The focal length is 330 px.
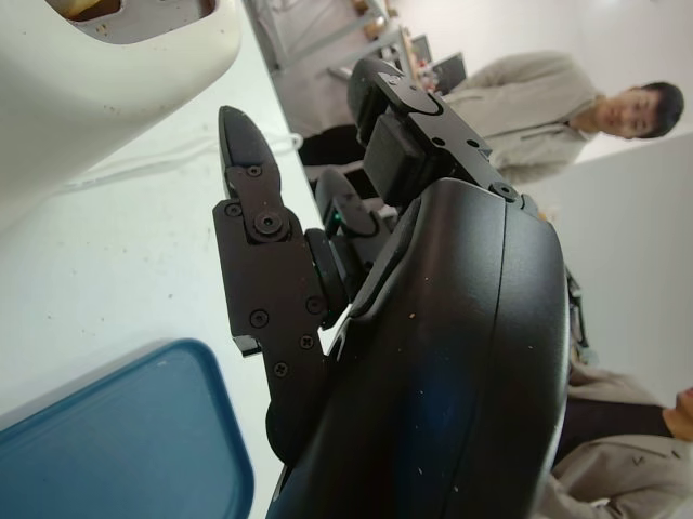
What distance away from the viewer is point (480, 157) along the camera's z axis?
0.092 metres

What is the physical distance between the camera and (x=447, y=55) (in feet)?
9.712

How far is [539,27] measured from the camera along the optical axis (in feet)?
8.450

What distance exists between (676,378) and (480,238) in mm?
4012

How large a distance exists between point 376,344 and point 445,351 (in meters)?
0.013

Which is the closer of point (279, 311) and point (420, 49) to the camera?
point (279, 311)

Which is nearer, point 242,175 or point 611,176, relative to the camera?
point 242,175

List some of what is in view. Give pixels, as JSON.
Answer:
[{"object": "beige jacket", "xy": [519, 112]}]

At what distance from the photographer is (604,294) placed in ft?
9.323

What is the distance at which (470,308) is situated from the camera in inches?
2.49

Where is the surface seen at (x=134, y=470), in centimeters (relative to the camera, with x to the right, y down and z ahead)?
(-13.3, 14.4, 21.3)

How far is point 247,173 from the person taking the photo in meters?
0.092

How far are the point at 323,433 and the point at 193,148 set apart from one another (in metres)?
0.326

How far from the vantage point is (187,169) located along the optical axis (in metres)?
0.310

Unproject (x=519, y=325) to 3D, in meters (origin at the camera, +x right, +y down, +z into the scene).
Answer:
(0.036, 0.014, 0.064)

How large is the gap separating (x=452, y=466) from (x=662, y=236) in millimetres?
3499

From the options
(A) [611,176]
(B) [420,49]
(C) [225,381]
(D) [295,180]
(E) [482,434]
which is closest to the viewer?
(E) [482,434]

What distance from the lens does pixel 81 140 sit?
88 mm
